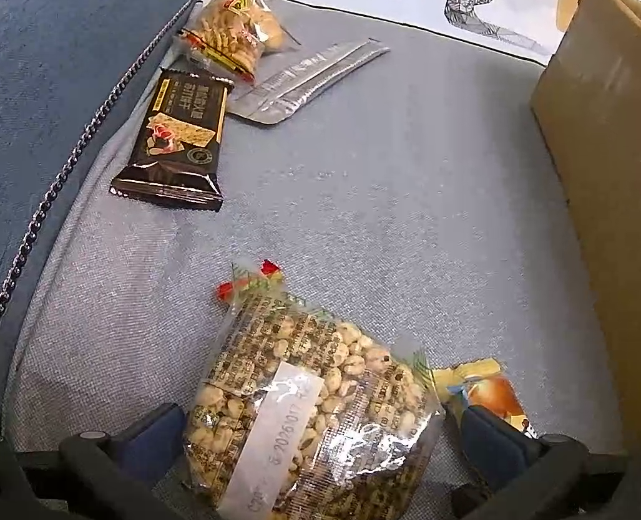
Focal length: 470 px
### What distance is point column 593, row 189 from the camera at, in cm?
25.5 cm

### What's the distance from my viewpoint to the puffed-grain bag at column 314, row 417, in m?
0.126 m

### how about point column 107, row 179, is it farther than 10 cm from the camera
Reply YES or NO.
YES

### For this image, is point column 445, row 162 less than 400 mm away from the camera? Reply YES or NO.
YES

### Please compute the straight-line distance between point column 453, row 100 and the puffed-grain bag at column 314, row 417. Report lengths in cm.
28.6 cm

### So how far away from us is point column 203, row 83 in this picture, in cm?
28.1 cm

